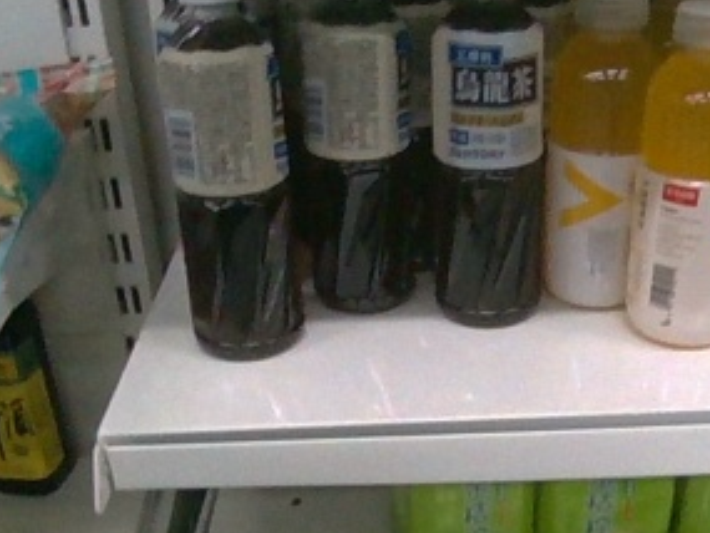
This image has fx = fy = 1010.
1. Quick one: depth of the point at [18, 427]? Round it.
86 cm.
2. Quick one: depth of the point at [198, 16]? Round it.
52 cm.
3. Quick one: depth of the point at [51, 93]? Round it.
74 cm.
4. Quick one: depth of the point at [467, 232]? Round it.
57 cm.
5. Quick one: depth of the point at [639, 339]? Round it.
57 cm.
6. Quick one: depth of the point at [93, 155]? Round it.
83 cm.
